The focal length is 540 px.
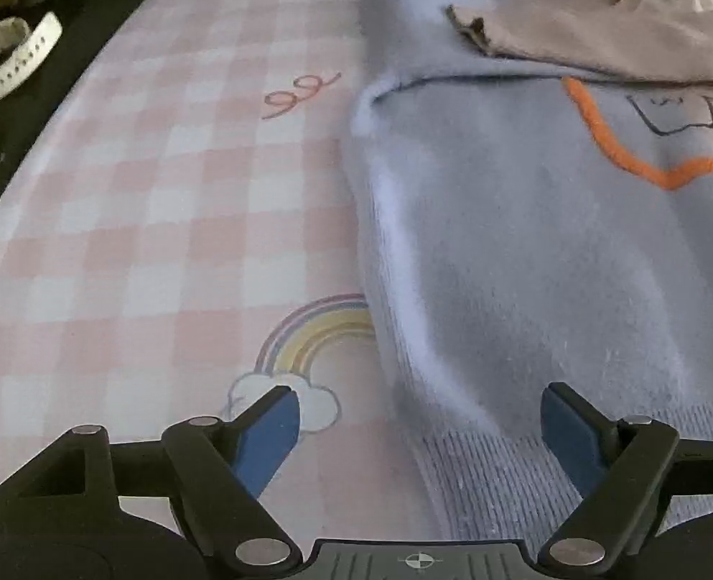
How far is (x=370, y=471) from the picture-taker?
0.16 m

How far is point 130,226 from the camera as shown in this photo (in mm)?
235

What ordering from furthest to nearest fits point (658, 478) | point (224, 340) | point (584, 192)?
point (584, 192), point (224, 340), point (658, 478)

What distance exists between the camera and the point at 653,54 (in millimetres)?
309

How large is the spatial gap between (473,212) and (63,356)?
0.18 metres

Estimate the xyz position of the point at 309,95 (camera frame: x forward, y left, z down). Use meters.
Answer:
(0.298, 0.030, -0.113)

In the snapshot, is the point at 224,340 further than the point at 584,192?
No

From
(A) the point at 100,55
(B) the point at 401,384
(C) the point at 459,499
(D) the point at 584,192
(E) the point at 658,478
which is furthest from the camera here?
(A) the point at 100,55

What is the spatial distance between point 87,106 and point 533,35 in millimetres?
304

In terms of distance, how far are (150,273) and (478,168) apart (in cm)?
15.7

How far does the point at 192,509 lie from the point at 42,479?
3.1 cm

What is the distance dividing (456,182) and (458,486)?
0.14 m

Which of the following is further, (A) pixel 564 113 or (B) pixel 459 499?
(A) pixel 564 113

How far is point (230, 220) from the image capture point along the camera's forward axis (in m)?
0.23

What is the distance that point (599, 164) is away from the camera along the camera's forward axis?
24.2 centimetres

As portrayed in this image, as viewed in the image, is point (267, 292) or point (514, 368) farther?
point (267, 292)

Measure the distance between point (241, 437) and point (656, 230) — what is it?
20.0 cm

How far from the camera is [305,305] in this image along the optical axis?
20.4cm

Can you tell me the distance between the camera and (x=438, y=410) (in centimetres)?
16.2

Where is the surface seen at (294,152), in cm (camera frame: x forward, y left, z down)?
(26.4, 3.2, -6.9)

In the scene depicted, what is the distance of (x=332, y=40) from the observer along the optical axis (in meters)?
0.35

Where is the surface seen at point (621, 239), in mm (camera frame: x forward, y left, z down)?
(210, -113, -21)

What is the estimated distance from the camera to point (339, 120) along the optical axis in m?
0.28
